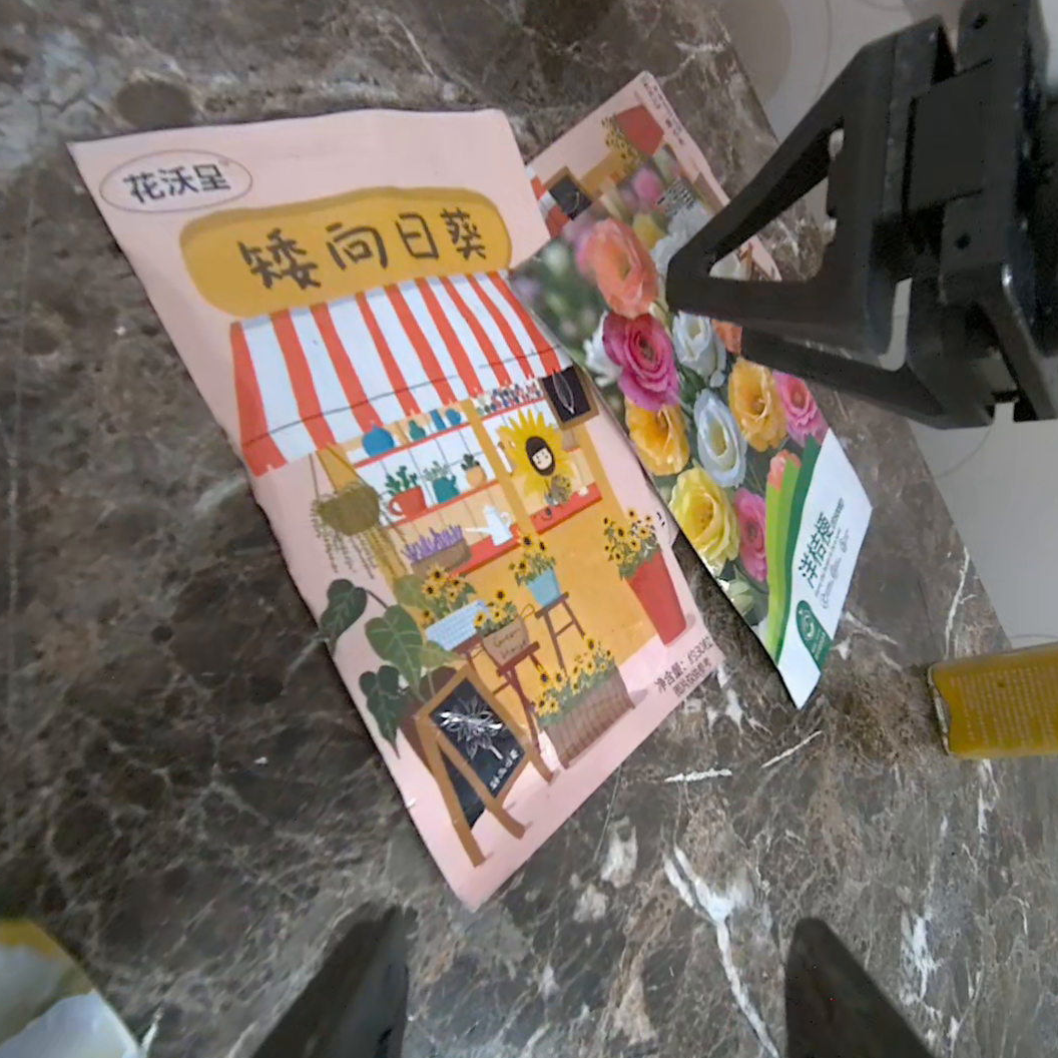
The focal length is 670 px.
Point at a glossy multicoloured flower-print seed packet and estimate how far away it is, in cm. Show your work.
Pixel: (732, 440)
Edge pixels: (557, 140), (846, 598)
Size in pixels = √((846 − 557)² + (598 − 140)²) = 542 px
True size ≈ 20.0 cm
Depth = focal length × true size / size in pixels = 670 × 20.0 / 542 = 24.7 cm
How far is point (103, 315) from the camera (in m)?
0.134
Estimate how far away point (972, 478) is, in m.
0.438
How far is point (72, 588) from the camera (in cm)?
12.0
